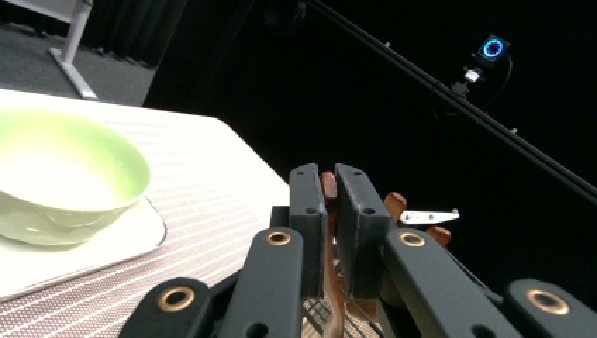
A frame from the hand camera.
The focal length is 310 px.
<question>Give me the depth of the spot at (x=21, y=247). [m] A rough figure will do.</question>
<answer>The spot at (x=21, y=247) has a depth from the camera of 0.22 m.</answer>
<question>Quick one: depth of the spot at (x=241, y=217)? [m] A rough figure will do.</question>
<answer>The z-distance from the camera to the spot at (x=241, y=217) is 0.42 m.</answer>
<question>How far would I have to move to get from the spot at (x=411, y=261) to the spot at (x=173, y=233) in a straight line? [m] A rough figure will do.</question>
<answer>The estimated distance from the spot at (x=173, y=233) to the spot at (x=411, y=261) is 0.31 m.</answer>
<question>Which is nearer in depth, the spot at (x=227, y=244) or the spot at (x=411, y=261)?</question>
<answer>For the spot at (x=227, y=244) versus the spot at (x=411, y=261), closer to the camera is the spot at (x=411, y=261).</answer>
<question>How far does the camera sit from the spot at (x=573, y=51)? [m] A rough figure will do.</question>
<answer>From the lens, the spot at (x=573, y=51) is about 0.97 m away.</answer>
<question>What distance is the spot at (x=173, y=233) from the camera at? [m] A rough figure will do.</question>
<answer>From the viewpoint of this photo, the spot at (x=173, y=233) is 0.32 m away.</answer>
<question>From the camera, how far is the spot at (x=282, y=97)? [m] A rough figure will do.</question>
<answer>The depth of the spot at (x=282, y=97) is 1.54 m.</answer>
